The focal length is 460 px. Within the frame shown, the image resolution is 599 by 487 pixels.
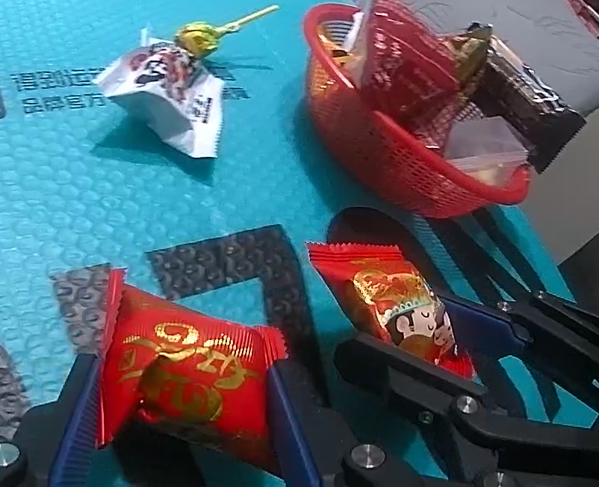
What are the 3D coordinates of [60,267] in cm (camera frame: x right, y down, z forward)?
(-8.7, 0.9, 15.2)

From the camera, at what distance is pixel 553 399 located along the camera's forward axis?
0.254 metres

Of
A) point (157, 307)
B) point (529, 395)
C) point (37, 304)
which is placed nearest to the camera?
point (157, 307)

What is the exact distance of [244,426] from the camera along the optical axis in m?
0.107

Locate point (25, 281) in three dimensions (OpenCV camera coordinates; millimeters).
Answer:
(-97, 14, 142)

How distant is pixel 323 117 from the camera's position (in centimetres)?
25.7

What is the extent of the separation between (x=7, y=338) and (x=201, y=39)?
0.204 metres

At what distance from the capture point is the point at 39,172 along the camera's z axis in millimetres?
169

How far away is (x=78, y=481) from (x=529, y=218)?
71.07 inches

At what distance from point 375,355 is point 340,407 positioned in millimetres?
47

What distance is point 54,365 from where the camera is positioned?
0.433ft

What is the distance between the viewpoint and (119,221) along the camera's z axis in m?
0.177

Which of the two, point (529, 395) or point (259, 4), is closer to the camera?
point (529, 395)

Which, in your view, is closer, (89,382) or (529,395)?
(89,382)

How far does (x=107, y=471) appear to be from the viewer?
0.402 ft

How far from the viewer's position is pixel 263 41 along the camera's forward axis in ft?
1.077

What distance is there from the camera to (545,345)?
163 mm

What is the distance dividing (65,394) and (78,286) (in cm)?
7.4

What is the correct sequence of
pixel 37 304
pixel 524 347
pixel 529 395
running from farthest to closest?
1. pixel 529 395
2. pixel 524 347
3. pixel 37 304

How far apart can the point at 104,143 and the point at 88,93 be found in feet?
0.126

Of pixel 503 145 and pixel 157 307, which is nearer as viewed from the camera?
pixel 157 307

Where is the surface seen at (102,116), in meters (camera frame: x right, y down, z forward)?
(-0.094, -0.064, 0.205)

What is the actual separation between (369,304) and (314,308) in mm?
53
